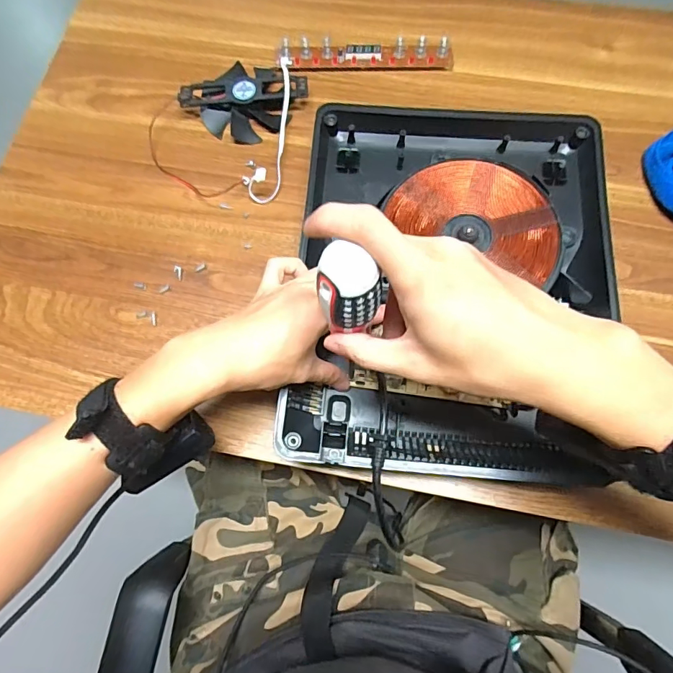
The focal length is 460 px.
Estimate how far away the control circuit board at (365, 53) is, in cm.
53.4
